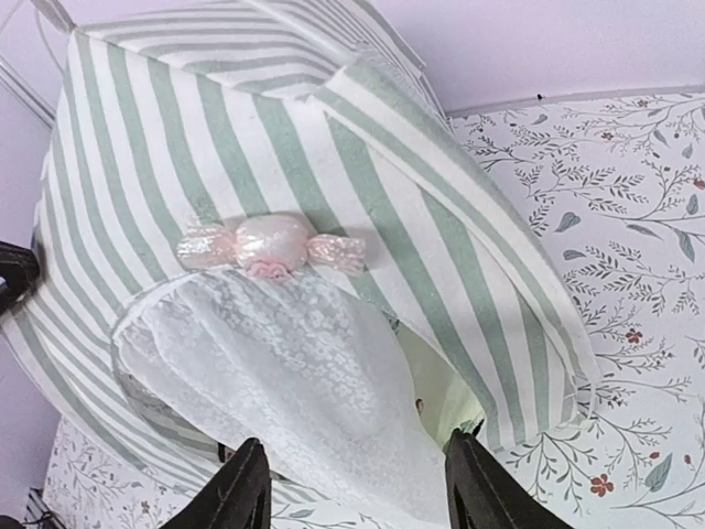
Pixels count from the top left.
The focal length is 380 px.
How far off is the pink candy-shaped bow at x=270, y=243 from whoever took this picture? 9.8 centimetres
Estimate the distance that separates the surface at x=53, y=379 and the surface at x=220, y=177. 18.7 centimetres
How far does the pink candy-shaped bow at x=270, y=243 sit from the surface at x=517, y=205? 34.2 centimetres
